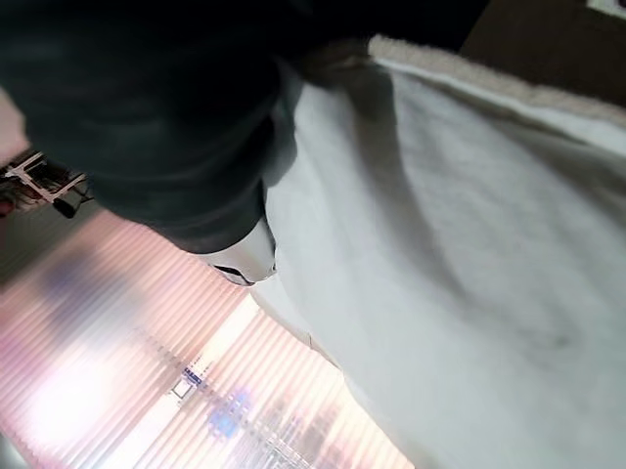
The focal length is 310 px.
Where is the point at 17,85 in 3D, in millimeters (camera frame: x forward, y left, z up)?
(94, 87, 50)

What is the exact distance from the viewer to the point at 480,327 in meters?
0.09

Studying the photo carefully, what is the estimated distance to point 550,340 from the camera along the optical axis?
0.09 metres

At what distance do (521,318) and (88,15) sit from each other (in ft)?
0.49

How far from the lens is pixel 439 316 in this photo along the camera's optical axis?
0.293 feet

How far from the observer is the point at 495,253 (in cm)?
8.5

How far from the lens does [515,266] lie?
83 mm

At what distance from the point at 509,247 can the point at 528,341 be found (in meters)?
0.03

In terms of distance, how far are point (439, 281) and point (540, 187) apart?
35 millimetres

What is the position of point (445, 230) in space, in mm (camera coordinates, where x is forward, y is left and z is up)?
(88, -41, 6)

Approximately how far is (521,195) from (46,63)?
5.64 inches

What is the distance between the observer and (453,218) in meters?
0.09

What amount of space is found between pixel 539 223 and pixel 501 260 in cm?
1.3

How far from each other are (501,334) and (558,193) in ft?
0.13

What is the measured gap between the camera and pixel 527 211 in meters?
0.08

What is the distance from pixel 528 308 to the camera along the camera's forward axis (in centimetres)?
8.3

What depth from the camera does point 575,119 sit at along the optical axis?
76 mm

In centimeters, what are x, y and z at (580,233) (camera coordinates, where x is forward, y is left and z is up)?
(7.8, -7.0, 0.4)
